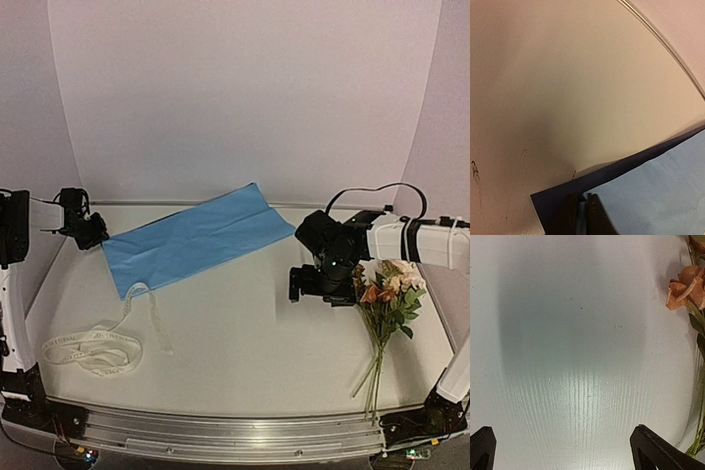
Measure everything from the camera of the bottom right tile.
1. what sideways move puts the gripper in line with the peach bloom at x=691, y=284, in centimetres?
Right: 9.9 centimetres.
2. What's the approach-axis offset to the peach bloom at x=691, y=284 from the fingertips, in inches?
2.0 inches.
